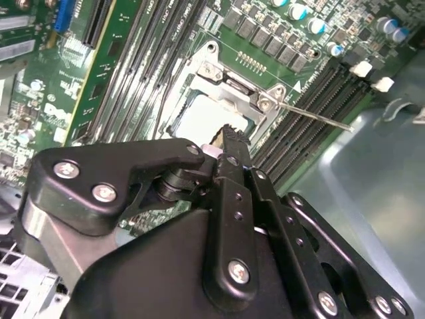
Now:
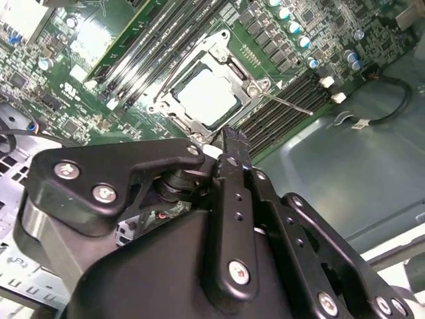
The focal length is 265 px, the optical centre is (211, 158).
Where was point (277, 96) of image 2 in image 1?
[298, 102]
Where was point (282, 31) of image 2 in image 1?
[284, 21]
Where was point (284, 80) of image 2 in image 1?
[302, 80]
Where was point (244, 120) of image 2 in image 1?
[263, 140]
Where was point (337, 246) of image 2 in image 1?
on the gripper
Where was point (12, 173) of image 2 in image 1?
hidden
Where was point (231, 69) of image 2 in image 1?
[231, 86]
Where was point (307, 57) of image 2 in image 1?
[325, 44]
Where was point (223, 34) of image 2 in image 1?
[209, 47]
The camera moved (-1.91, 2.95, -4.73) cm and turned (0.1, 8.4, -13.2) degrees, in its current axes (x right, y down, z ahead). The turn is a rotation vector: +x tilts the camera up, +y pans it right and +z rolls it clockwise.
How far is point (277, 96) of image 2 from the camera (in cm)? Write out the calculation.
Same point in image 1: (298, 102)
Lens distortion: small
Without the rotation = (298, 102) rotated by (-0.1, -8.4, 13.2) degrees = (267, 121)
Shift in y = 121 - 96 = 25 px
Pixels from centre = 121 - 158 = -37 px
Depth = (focal length * move down - pixels from centre * move ahead) / shift = (265 * 2.95 - (-37) * (-4.73)) / 25 = (781.75 - 175.01) / 25 = 606.74 / 25 = 24.3 cm
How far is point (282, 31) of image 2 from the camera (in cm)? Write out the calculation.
Same point in image 1: (284, 21)
Lens distortion: small
Without the rotation = (284, 21) rotated by (-0.1, -8.4, 13.2) degrees = (272, 42)
Shift in y = 42 - 31 = 11 px
Pixels from centre = 42 - 158 = -116 px
Depth = (focal length * move down - pixels from centre * move ahead) / shift = (265 * 2.95 - (-116) * (-4.73)) / 11 = (781.75 - 548.68) / 11 = 233.07 / 11 = 21.2 cm
